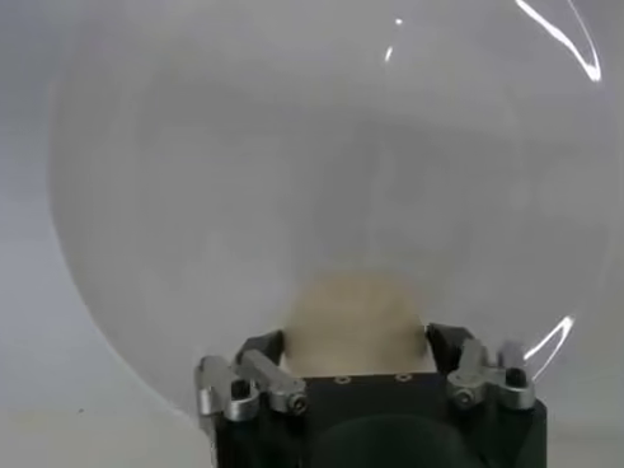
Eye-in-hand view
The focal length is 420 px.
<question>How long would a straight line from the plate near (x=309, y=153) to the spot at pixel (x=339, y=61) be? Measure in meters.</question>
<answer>About 0.056 m</answer>
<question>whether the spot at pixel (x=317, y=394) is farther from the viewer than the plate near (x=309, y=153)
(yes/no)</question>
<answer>No</answer>
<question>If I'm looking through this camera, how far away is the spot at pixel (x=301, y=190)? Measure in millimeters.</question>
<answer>About 243 mm</answer>
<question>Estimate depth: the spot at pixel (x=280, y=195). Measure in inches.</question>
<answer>About 9.5 in</answer>
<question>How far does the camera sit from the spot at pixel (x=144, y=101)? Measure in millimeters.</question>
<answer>About 234 mm</answer>
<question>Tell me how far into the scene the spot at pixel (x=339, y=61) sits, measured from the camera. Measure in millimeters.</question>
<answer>About 244 mm</answer>
